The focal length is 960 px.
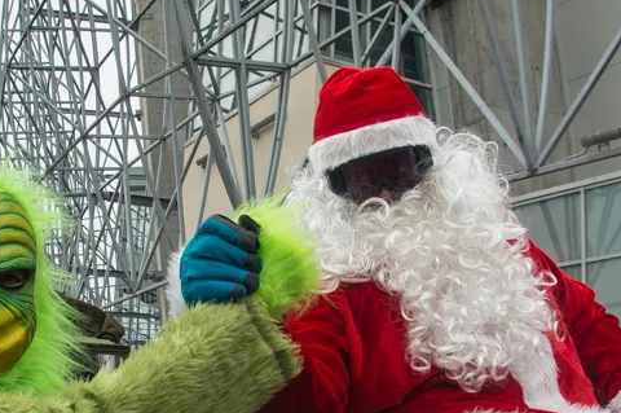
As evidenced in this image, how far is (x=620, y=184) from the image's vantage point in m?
8.37

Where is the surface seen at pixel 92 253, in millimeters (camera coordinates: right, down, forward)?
(-4498, 952, 19579)

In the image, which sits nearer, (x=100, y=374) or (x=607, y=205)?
(x=100, y=374)

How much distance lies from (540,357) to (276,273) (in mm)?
887

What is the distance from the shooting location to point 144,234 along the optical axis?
22.1 m

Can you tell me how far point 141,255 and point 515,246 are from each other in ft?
59.7

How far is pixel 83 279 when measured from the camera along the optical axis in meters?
19.4

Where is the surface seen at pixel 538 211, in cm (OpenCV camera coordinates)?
(206, 6, 898)

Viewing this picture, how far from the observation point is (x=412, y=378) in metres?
2.05

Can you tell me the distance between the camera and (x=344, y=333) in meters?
2.00

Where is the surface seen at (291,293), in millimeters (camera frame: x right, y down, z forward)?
(-30, 137, 1514)

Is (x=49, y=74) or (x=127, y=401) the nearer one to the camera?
(x=127, y=401)

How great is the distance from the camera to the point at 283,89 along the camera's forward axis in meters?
11.3

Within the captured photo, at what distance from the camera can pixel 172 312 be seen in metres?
1.60

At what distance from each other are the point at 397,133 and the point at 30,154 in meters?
26.9

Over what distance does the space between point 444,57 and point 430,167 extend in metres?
6.90

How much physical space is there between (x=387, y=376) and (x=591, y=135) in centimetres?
732

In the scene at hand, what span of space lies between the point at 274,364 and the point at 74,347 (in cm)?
56

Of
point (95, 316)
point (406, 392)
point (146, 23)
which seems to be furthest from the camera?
point (146, 23)

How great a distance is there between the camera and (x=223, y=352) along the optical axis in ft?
4.57

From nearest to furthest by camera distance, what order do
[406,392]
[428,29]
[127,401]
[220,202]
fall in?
[127,401] → [406,392] → [428,29] → [220,202]

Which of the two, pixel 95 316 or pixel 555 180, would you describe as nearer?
pixel 95 316

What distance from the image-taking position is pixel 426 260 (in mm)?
2199
